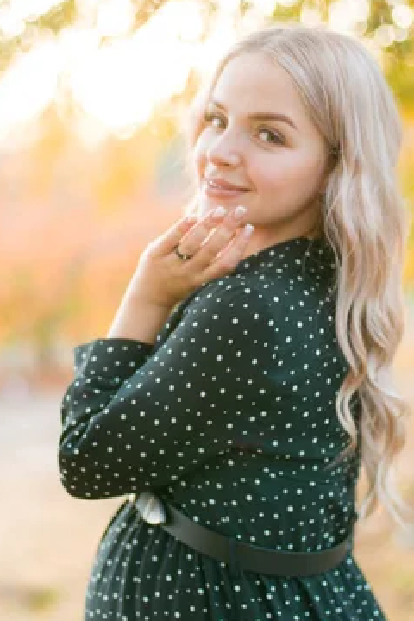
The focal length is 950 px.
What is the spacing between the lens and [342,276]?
81.0 inches

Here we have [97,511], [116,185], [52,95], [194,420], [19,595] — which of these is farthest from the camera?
[97,511]

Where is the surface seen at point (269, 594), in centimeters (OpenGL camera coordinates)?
(13, -59, -198)

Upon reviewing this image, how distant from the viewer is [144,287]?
2014mm

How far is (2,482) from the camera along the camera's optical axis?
11.1 meters

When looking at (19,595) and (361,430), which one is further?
(19,595)

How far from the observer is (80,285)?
15.2 meters

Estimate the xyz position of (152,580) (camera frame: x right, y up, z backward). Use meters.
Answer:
(-0.12, -0.57, -2.01)

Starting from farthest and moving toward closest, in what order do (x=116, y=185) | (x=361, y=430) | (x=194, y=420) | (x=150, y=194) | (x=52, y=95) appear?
(x=150, y=194) > (x=116, y=185) > (x=52, y=95) > (x=361, y=430) > (x=194, y=420)

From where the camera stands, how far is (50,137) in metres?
5.11

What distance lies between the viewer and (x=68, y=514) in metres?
9.89

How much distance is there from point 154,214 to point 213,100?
11642 mm

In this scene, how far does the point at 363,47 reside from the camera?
7.00 ft

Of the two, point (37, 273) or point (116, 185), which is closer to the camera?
point (116, 185)

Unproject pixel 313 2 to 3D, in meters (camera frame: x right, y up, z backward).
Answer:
(0.46, 1.33, -4.07)

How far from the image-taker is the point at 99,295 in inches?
595

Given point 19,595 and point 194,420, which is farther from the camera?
point 19,595

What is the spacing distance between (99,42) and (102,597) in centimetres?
254

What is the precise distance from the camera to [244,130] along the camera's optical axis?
207 cm

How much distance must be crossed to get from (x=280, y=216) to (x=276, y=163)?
0.40ft

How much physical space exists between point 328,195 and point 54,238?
12.6m

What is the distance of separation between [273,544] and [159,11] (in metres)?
2.51

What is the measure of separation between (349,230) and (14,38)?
7.57ft
